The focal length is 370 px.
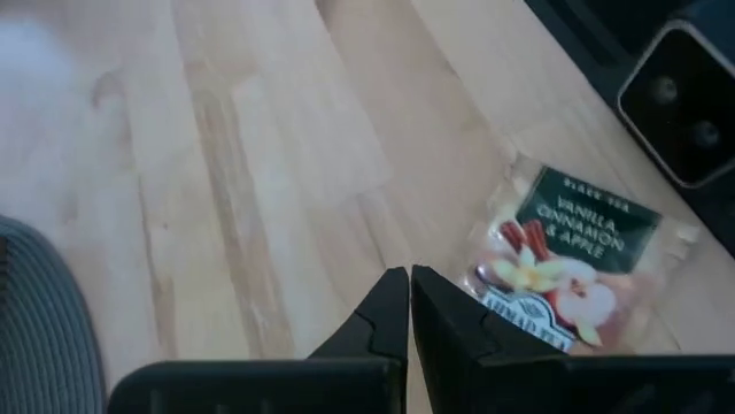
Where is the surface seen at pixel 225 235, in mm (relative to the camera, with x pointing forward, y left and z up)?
(187, 73, -12)

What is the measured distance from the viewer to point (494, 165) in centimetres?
15.6

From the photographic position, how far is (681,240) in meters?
0.127

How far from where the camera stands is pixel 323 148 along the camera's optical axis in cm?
18.5

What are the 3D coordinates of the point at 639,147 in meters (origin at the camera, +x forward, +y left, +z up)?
(0.140, -0.102, 0.024)

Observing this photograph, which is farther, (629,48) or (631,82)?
(629,48)

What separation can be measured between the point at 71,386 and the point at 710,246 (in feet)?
0.938

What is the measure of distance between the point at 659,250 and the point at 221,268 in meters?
0.183

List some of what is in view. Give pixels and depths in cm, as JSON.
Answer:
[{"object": "pale packet", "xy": [574, 259], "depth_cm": 13.1}]

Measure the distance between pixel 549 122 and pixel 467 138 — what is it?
0.033m

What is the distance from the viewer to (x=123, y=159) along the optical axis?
0.228 m

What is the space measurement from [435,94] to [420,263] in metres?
0.080

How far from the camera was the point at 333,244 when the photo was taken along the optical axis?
0.551 ft

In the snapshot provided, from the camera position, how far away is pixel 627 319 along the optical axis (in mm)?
125

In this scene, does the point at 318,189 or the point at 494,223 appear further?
the point at 318,189

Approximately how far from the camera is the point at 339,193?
175mm

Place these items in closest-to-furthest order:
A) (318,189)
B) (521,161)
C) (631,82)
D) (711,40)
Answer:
(711,40)
(631,82)
(521,161)
(318,189)

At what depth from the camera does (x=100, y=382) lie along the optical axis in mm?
183
